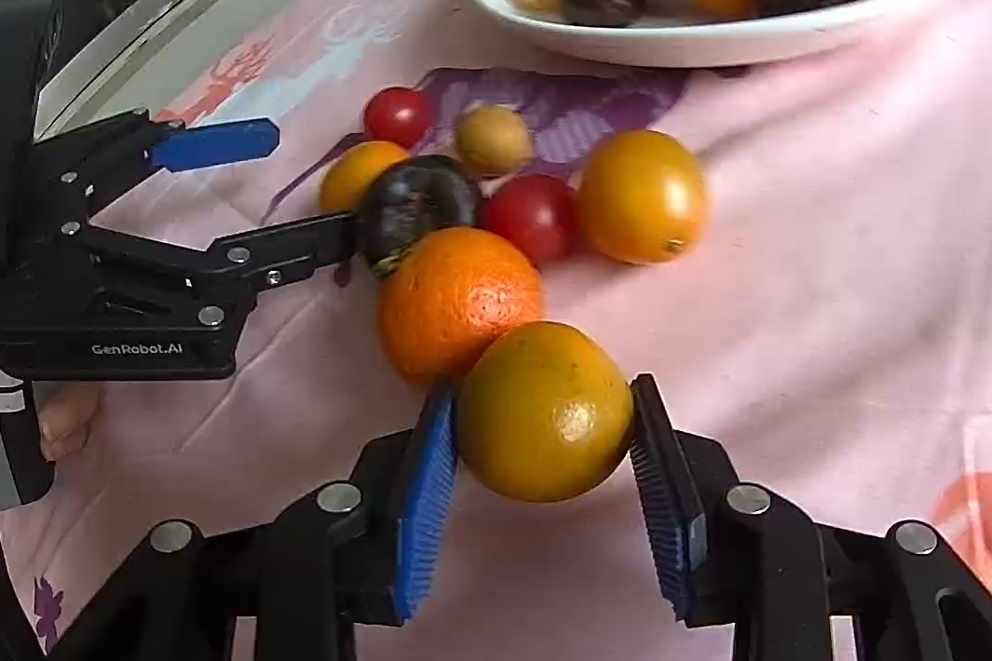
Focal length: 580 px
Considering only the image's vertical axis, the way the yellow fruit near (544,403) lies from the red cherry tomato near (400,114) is down.
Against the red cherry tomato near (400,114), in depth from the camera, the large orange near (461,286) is closer.
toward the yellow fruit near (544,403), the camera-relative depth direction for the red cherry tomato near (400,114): closer
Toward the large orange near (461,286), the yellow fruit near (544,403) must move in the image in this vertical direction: up.
